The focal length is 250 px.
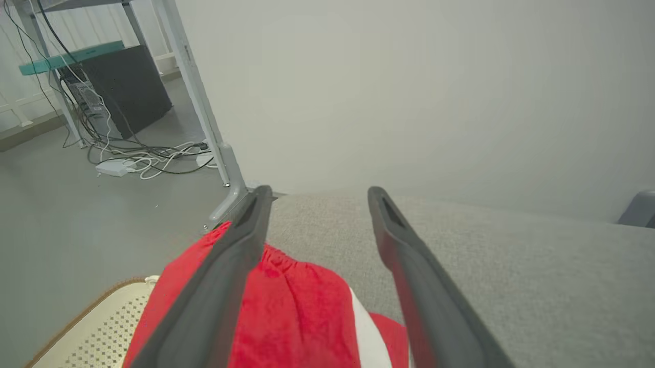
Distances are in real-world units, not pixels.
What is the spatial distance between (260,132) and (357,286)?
0.543m

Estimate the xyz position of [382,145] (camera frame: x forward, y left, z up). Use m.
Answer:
(0.551, -0.121, 0.073)

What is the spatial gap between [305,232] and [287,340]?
0.135 metres

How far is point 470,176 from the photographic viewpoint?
51.5 centimetres

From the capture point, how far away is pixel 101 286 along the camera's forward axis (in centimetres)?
65.4

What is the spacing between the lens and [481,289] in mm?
189

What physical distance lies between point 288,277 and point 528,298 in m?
0.177

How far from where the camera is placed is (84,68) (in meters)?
1.184

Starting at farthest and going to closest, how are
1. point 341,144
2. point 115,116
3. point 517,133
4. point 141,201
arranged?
1. point 115,116
2. point 141,201
3. point 341,144
4. point 517,133

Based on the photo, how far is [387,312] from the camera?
0.183 m

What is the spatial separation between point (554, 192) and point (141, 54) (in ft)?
6.758

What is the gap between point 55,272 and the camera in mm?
714

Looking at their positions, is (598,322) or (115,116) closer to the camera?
(598,322)

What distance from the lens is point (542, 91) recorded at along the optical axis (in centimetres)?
39.0

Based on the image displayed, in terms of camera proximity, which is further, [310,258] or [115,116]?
[115,116]

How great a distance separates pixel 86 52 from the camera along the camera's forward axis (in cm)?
122.3

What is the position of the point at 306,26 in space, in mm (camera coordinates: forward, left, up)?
(467, 41, 289)
